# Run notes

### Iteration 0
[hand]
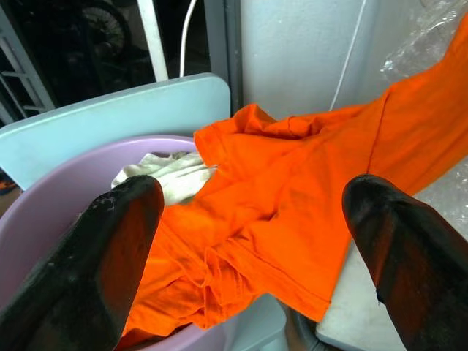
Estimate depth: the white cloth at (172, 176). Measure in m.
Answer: approximately 0.366 m
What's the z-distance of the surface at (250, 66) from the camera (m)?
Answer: approximately 0.844 m
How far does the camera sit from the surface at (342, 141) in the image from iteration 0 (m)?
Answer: approximately 0.221 m
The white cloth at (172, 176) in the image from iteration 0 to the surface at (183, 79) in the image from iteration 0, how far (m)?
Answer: approximately 0.192 m

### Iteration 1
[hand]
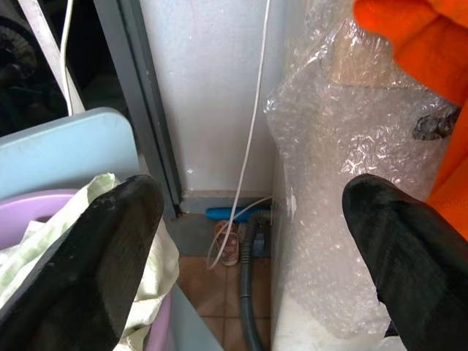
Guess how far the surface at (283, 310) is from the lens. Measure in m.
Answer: approximately 0.483 m
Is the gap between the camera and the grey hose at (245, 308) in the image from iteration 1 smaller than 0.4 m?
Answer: nope
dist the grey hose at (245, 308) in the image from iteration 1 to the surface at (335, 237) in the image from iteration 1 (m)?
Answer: approximately 0.654 m
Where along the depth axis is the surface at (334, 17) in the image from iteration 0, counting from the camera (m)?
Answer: approximately 0.717 m
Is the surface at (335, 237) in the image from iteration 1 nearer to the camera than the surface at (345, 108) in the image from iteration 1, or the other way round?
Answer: the surface at (345, 108) in the image from iteration 1
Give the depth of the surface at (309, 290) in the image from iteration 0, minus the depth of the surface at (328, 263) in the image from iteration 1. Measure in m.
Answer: -0.092 m
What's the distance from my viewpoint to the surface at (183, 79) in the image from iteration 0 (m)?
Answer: approximately 0.479 m
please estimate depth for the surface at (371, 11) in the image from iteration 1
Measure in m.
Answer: approximately 0.164 m
